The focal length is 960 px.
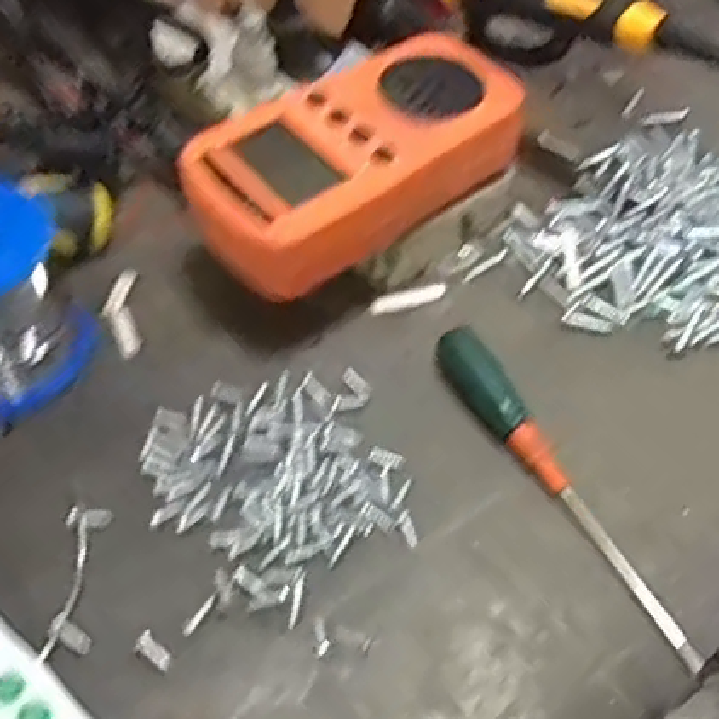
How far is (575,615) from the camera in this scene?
12.28 inches

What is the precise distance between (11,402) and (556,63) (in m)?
0.304

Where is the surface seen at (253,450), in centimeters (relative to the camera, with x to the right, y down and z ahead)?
(-3.8, 3.2, 34.7)

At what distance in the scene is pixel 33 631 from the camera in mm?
305

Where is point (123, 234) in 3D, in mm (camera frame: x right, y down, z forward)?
(-102, -54, 418)

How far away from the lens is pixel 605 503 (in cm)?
33.4

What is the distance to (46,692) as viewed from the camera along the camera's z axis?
29.1cm

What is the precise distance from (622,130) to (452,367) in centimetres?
17.1

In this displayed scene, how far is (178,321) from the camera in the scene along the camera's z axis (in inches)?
15.08

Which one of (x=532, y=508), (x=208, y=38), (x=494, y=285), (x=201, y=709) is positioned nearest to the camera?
(x=201, y=709)

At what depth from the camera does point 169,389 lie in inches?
14.32

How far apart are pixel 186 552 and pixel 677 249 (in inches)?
9.26

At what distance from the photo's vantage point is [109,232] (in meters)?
0.405

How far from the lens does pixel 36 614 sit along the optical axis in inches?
12.17

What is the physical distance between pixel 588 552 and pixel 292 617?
0.101 meters

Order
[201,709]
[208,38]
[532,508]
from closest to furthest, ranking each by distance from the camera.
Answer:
[201,709]
[532,508]
[208,38]

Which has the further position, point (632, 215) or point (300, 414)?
point (632, 215)

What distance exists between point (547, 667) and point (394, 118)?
0.657 ft

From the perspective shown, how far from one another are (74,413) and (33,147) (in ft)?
0.403

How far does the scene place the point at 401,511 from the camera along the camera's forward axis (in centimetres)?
33.3

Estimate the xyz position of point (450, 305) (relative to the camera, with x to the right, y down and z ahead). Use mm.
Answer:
(37, -22, 385)

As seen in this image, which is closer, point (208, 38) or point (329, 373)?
point (329, 373)

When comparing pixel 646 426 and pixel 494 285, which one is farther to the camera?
pixel 494 285
